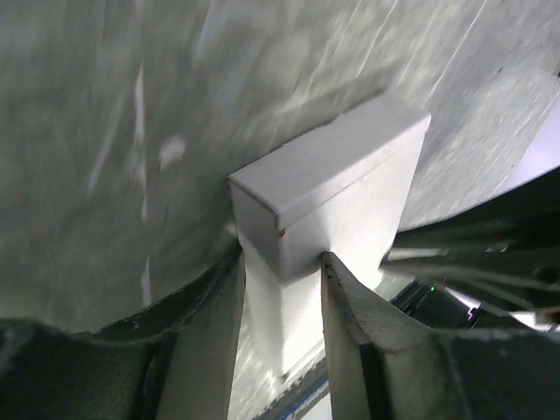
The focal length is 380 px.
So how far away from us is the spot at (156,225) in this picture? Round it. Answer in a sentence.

The spot at (156,225) has a depth from the camera of 11 cm.

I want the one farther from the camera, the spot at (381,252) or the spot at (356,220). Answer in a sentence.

Of the pair the spot at (381,252) and the spot at (356,220), the one farther out is the spot at (381,252).

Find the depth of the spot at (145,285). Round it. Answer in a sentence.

From the viewpoint of this photo, the spot at (145,285) is 12 cm away.

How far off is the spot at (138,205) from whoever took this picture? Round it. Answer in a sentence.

Measured from the camera, the spot at (138,205) is 10 cm away.

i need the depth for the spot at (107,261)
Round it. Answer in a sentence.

The depth at the spot at (107,261) is 11 cm.

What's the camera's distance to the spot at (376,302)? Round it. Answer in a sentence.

From the lens, the spot at (376,302) is about 9 cm away.

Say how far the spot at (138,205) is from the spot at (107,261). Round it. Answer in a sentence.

The Euclidean distance from the spot at (138,205) to the spot at (107,261) measures 2 cm.

